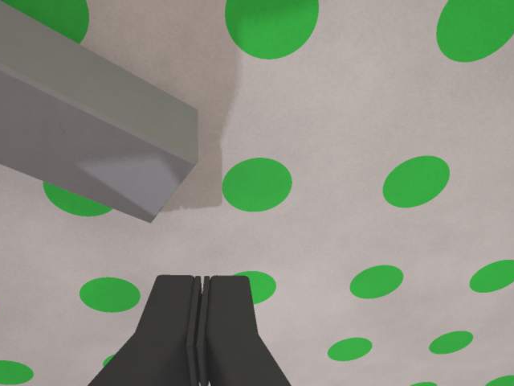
How far should the hand move laterally to line up with the block (m)?
0.024 m to the left
How far to go forward till I'm level with the spot at 368,22 (m)?
Around 0.026 m
Is the robot's tool lined up with the spot at 368,22, allowing 0.05 m of error? (yes/no)
No
How much left-right adjustment before the fingers are lined up with the spot at 427,211 (m)?
0.068 m to the right
Would you need to slide right to line up with the spot at 142,26? (yes/no)
No
